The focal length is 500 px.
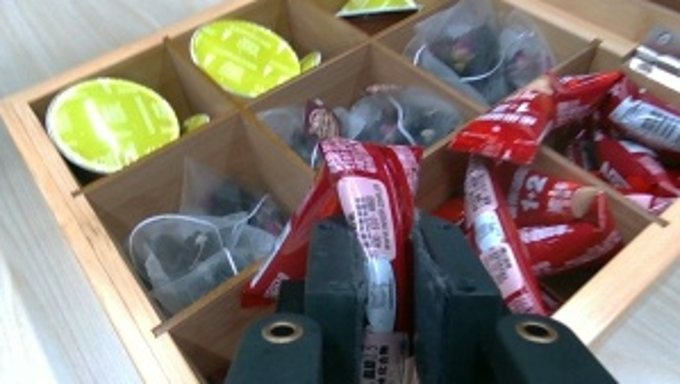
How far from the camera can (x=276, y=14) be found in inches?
10.50

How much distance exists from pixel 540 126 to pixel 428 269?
10.4 centimetres

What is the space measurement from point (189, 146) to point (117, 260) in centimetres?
5.6

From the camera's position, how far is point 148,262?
16.9cm

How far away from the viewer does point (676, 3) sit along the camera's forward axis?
0.202 m

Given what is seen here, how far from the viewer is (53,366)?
0.694ft

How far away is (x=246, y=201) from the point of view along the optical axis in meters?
0.210

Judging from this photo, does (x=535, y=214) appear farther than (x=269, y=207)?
No

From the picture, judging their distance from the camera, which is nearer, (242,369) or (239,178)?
(242,369)

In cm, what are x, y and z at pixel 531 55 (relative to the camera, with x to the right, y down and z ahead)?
(8.5, -6.0, 22.3)

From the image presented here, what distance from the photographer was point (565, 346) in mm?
64

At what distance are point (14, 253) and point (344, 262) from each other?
0.244 m

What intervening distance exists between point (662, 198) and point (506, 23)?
0.108 meters

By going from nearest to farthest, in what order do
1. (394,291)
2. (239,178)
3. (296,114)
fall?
(394,291) → (296,114) → (239,178)

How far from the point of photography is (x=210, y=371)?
0.166 m

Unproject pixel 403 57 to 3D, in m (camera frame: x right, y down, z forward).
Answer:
(0.027, -0.057, 0.216)

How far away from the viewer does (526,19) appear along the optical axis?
0.234 m
